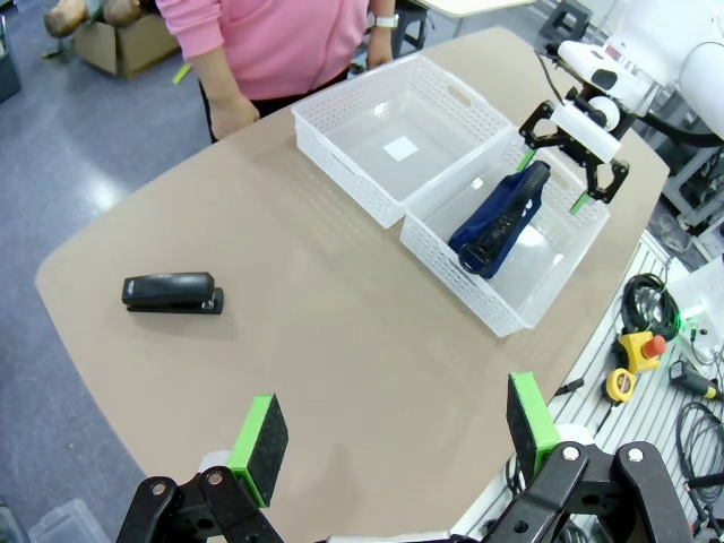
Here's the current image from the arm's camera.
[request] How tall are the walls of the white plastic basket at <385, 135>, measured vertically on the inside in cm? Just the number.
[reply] 7
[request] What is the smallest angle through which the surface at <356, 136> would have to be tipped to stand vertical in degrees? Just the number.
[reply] 89
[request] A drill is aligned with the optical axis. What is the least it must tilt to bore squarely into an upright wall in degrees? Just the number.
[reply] 61
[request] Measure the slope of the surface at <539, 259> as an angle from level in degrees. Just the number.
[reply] 1
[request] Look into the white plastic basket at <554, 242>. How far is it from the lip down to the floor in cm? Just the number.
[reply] 7
